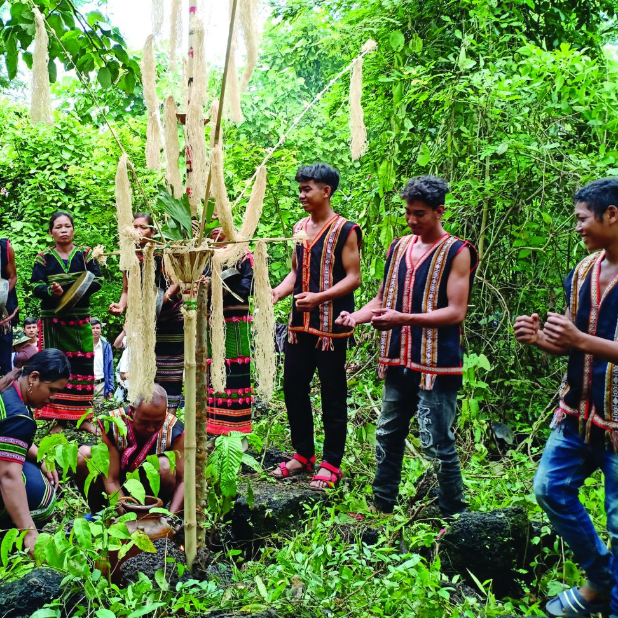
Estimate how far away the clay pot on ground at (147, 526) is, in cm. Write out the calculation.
Edge pixels: (119, 499), (119, 569)
True size ≈ 31.2 cm
Apparent size = 569 - 499 = 70 px
Focal length ≈ 660 px
Distance from the camera = focal length · true size / apparent size = 660 · 31.2 / 70 = 294.2 cm
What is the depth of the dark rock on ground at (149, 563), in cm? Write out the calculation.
Edge pixels: (119, 573), (187, 573)
True size ≈ 29.4 cm
Apparent size = 187 - 119 = 68 px
Distance from the camera = focal length · true size / apparent size = 660 · 29.4 / 68 = 285.4 cm
